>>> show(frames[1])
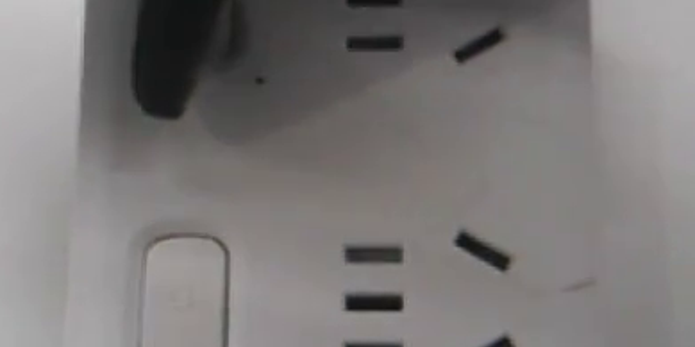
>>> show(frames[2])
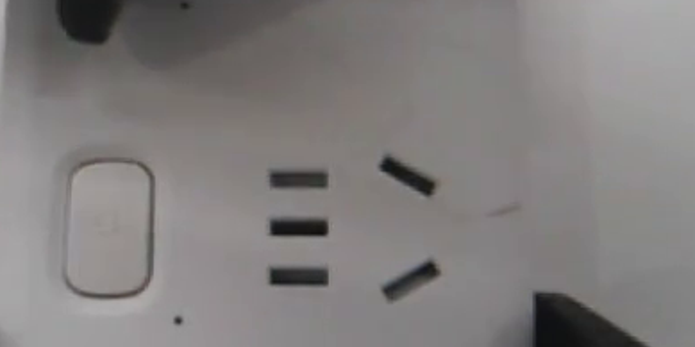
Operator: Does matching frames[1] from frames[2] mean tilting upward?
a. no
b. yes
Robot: b.
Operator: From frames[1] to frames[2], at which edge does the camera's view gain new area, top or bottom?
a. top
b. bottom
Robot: b.
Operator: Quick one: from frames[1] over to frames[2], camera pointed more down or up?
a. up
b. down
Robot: b.
